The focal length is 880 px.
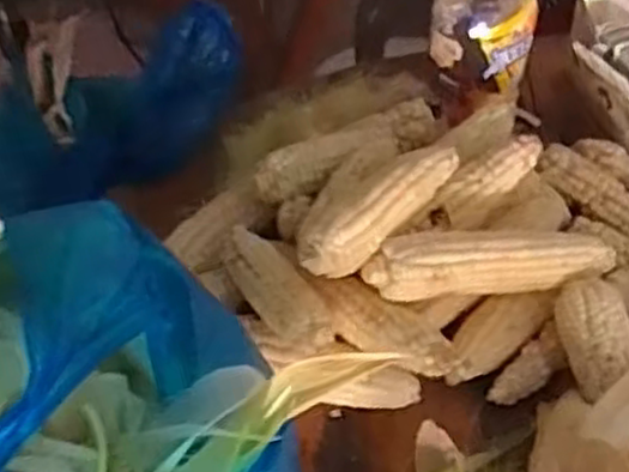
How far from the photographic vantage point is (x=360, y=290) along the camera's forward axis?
0.682 meters

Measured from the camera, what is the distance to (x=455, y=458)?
2.186 ft

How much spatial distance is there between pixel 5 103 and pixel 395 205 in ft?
1.681

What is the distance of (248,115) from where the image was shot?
914 mm

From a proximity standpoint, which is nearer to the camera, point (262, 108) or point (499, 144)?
point (499, 144)

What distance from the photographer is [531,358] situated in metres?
0.708

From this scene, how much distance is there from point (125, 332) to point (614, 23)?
640mm

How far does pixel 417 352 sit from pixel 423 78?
332 mm

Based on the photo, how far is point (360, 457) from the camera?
68.2 centimetres

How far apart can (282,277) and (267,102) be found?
0.954 ft

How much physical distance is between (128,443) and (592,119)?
66.5cm

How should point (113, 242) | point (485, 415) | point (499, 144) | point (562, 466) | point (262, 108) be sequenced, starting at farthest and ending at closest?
point (262, 108) > point (499, 144) > point (485, 415) > point (562, 466) > point (113, 242)

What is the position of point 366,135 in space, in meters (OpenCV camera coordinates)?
(0.046, -0.089, 0.778)

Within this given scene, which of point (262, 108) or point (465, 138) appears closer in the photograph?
point (465, 138)

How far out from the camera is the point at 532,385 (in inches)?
27.62

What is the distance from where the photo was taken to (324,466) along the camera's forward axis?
26.86 inches

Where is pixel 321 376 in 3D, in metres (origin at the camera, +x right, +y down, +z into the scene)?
(0.004, 0.074, 0.465)

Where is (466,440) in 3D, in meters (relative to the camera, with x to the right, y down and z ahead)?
(0.117, 0.157, 0.673)

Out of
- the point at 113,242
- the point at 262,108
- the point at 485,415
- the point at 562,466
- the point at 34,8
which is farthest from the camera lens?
the point at 34,8

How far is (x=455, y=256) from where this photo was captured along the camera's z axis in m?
0.670

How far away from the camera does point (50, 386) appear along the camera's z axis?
39.5 cm

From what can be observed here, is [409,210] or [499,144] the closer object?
[409,210]

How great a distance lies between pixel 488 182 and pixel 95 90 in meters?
0.494
